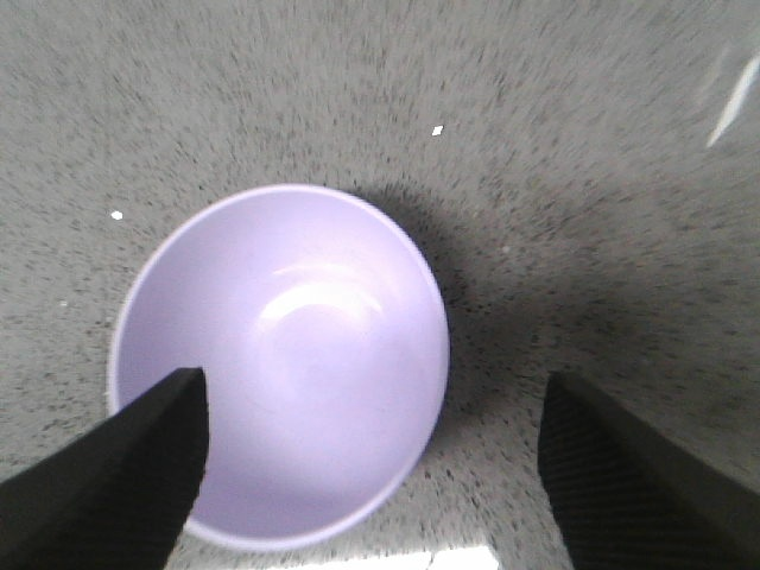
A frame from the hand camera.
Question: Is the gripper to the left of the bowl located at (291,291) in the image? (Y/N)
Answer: N

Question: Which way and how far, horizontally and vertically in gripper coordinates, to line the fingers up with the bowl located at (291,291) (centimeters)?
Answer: 3.7 cm left / 3.2 cm down

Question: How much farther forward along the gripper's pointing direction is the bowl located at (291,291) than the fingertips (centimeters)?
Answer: 13.7 cm

